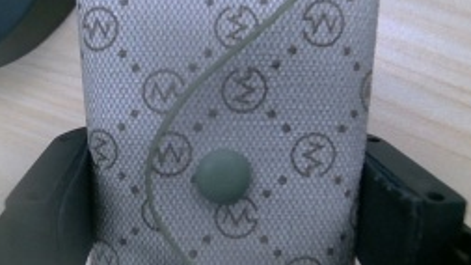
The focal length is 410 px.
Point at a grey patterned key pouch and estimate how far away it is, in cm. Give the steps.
Position in the image: (229, 159)
Endpoints: (90, 138), (365, 138)
Span in the image = 365 - 90 = 275 px
Physical span ≈ 5.1 cm
Distance from the camera = focal length · physical span / span in the image = 410 · 5.1 / 275 = 7.6 cm
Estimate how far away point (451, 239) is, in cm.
6.6
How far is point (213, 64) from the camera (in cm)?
7.0
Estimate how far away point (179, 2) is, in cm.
6.9
